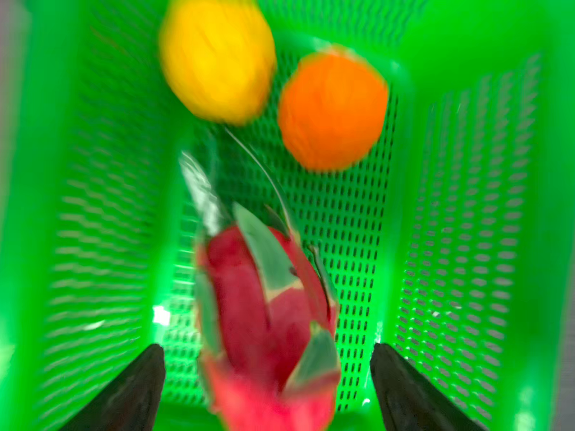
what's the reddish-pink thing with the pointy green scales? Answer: It's a dragon fruit.
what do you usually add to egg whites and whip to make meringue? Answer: Sugar
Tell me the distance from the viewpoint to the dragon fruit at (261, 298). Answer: About 12.2 centimetres
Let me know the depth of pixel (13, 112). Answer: About 9.0 centimetres
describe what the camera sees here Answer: A view down into a green plastic basket holding a dragon fruit, an orange round fruit and a yellow fruit, with two dark gripper tips at the bottom.
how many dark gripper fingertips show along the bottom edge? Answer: There are two dark fingertips.
